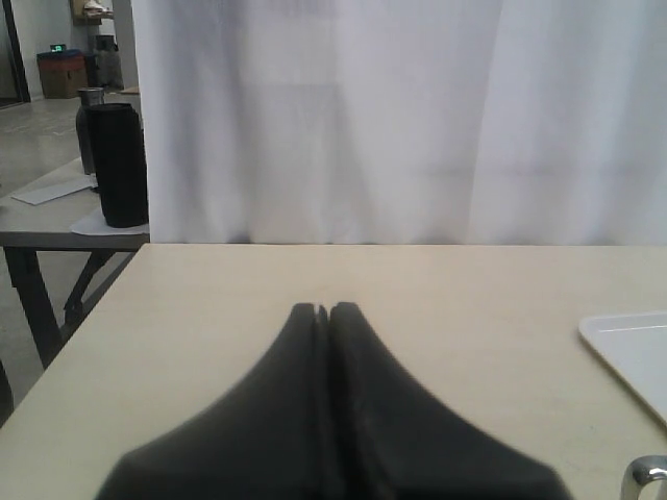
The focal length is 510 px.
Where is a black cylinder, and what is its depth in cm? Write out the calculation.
Pixel: (117, 140)
Edge pixels: (111, 104), (129, 227)
Size in pixels = sqrt((129 - 111)**2 + (227 - 104)**2) = 124 px
Physical size ~ 17.5 cm
Depth = focal length * physical size / size in pixels = 510 * 17.5 / 124 = 72.0 cm
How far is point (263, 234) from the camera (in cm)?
69.6
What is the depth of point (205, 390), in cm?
43.9
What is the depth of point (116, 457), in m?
0.37
